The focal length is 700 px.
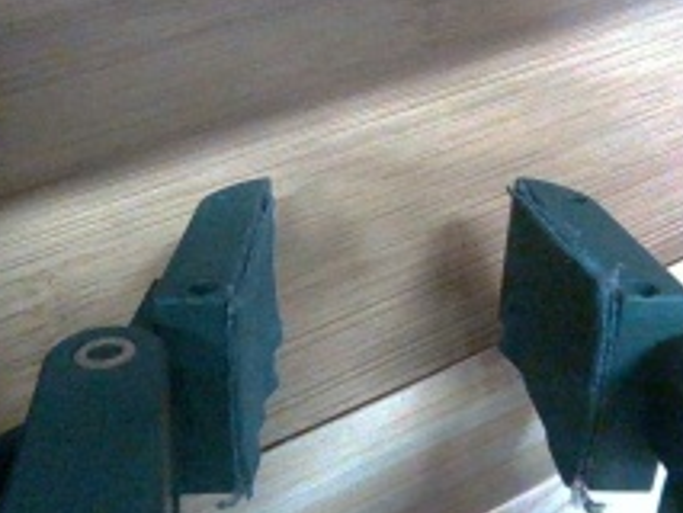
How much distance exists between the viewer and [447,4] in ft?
0.507

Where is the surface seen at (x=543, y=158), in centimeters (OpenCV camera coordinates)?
(3.9, -1.9, 13.5)

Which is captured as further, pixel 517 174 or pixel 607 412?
pixel 517 174

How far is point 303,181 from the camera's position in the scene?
129 mm

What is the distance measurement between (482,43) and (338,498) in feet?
0.325

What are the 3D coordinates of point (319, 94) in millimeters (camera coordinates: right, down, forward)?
(-5, -33, 139)

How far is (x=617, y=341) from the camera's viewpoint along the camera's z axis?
0.245 ft

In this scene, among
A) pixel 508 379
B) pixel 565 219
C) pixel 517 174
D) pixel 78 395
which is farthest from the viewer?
pixel 517 174

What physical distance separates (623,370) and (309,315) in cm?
5.4

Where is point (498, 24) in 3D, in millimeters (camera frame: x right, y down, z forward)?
(35, -52, 152)

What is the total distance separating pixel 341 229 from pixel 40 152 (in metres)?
0.059

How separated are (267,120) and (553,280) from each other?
7.1 centimetres

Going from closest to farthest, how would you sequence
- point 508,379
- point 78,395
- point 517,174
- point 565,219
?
point 78,395
point 565,219
point 508,379
point 517,174

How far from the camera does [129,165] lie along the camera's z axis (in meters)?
0.128

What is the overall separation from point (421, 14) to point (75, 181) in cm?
8.2

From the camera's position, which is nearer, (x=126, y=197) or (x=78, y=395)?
(x=78, y=395)

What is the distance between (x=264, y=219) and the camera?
0.092m

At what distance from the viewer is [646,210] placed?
131mm

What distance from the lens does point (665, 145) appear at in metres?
0.139

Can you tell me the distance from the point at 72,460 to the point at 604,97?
126 millimetres

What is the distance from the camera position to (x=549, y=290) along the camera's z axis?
86 millimetres

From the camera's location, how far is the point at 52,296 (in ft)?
0.376

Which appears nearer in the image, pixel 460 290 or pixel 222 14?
pixel 460 290
